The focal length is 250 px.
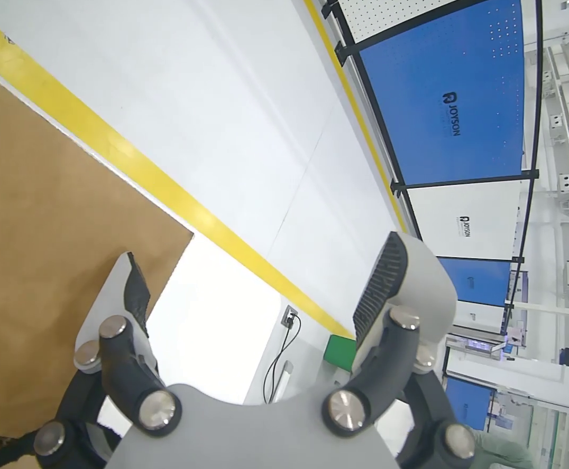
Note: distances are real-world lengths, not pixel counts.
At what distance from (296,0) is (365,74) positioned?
75.6cm

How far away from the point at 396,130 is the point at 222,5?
5.690 ft

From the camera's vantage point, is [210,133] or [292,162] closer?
[210,133]

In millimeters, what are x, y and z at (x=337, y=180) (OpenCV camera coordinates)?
(361, -360, 1851)

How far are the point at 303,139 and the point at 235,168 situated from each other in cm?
59.7

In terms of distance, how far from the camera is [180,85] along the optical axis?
2.971 ft

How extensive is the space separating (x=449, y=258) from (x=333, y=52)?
2.869 meters

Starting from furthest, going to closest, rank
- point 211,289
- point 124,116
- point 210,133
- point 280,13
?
point 280,13, point 210,133, point 124,116, point 211,289

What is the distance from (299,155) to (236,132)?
1.578ft

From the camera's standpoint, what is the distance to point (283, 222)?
1.383 meters

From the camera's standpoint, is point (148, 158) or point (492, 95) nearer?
point (148, 158)

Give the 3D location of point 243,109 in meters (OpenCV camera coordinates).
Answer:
(-0.202, -0.574, 1.155)

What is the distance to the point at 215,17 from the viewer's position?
3.332 ft

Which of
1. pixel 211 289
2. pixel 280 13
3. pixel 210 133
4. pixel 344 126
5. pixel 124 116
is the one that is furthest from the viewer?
pixel 344 126

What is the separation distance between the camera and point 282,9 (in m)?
1.367

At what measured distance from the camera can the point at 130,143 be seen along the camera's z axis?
777 mm

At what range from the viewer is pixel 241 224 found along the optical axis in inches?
45.51

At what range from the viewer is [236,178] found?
3.697 ft

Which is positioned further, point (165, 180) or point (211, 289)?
point (165, 180)

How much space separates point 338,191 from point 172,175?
125.5 centimetres

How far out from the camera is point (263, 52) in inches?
49.39

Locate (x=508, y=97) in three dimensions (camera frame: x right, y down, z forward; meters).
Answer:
(1.525, -0.917, 1.708)

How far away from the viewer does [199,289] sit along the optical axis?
1.062 ft
